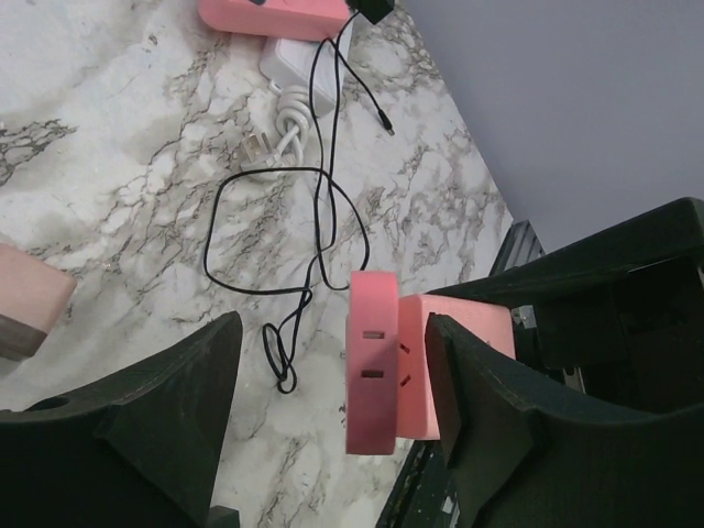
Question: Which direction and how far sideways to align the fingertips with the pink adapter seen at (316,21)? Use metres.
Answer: left 0.028 m

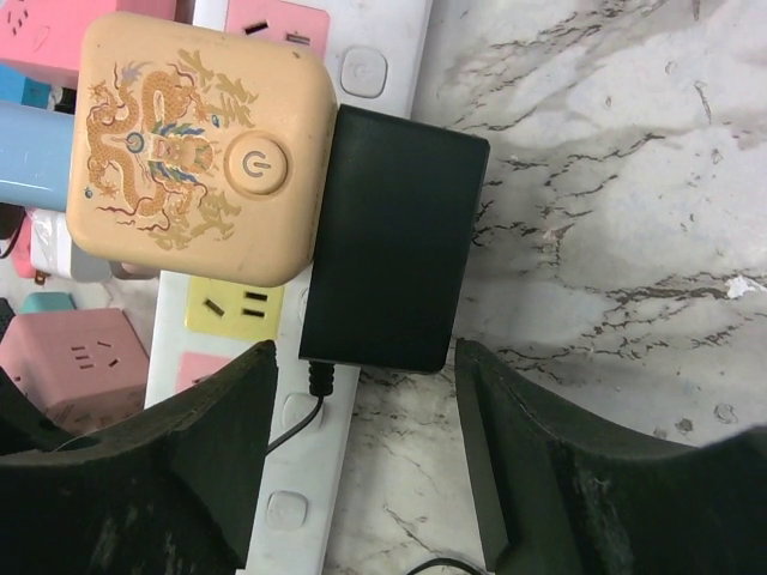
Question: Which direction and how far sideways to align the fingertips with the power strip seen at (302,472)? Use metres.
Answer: left 0.029 m

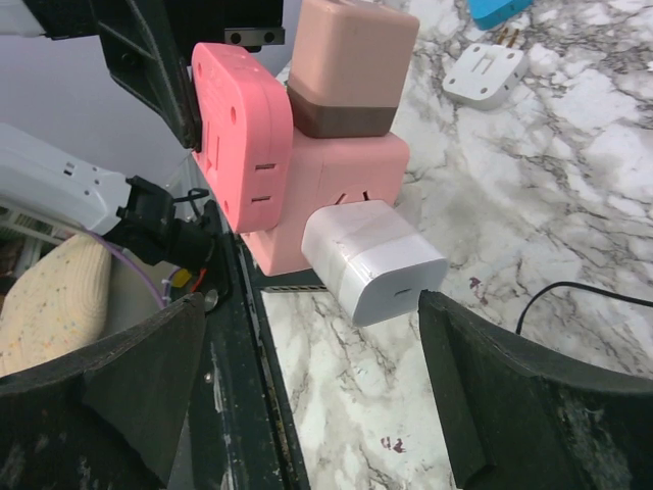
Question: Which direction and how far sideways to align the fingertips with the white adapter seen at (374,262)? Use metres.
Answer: right 0.021 m

